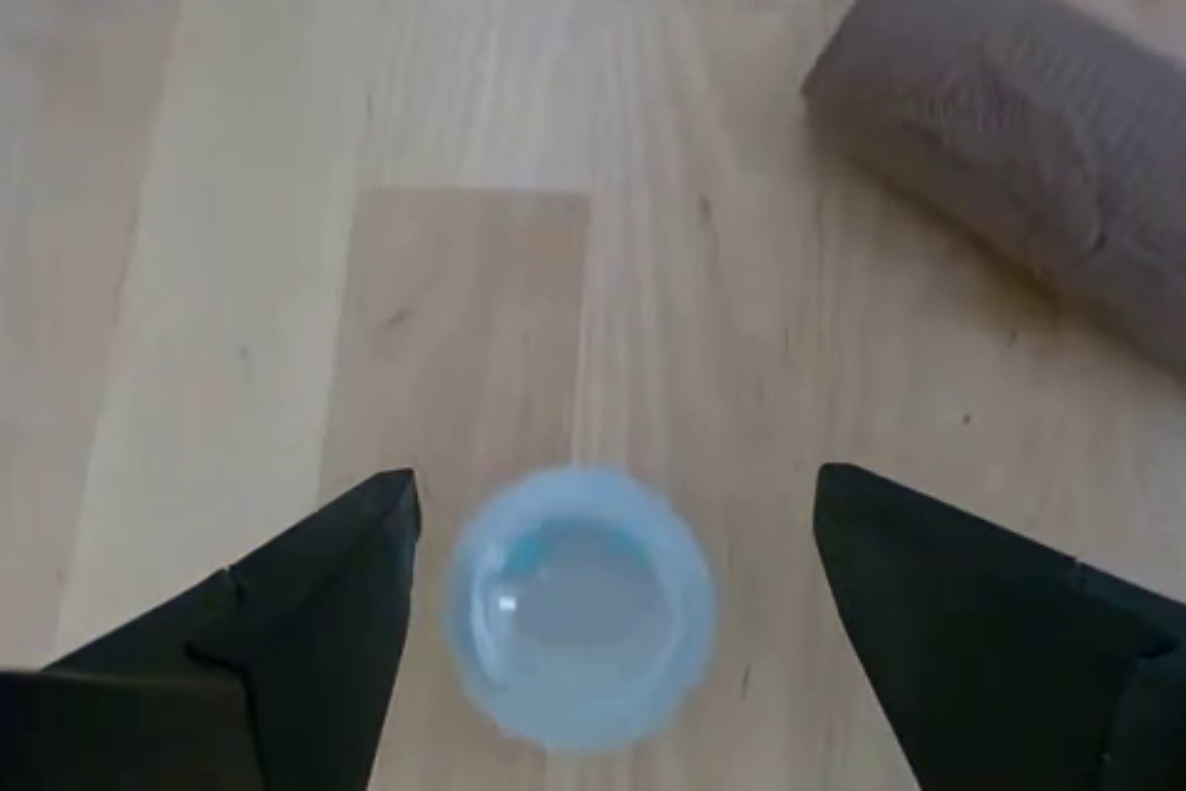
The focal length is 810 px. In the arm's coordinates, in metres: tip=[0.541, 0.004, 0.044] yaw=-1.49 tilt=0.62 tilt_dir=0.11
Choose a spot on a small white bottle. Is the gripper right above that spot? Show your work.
Small white bottle: pixel (578, 605)
Spot straight below the gripper: (610, 503)
Gap right in the picture ≈ -0.005 m
Gap up in the picture ≈ -0.016 m
Picture right, in the arm's axes = (cos(yaw), sin(yaw)) = (cos(-1.49), sin(-1.49)) = (0.081, -0.997)
Picture up, in the arm's axes = (-sin(yaw), cos(yaw)) = (0.997, 0.081)
Move = gap right × picture right + gap up × picture up = -0.005 × (0.081, -0.997) + (-0.016) × (0.997, 0.081) = (-0.016, 0.004) m
New position = tip + move = (0.541, 0.004) + (-0.016, 0.004) = (0.525, 0.008) m
Distance to move = √((-0.016)² + 0.004²) = 0.016 m
Lined up (within 0.02 m)? 0.016 < 0.02, so yes
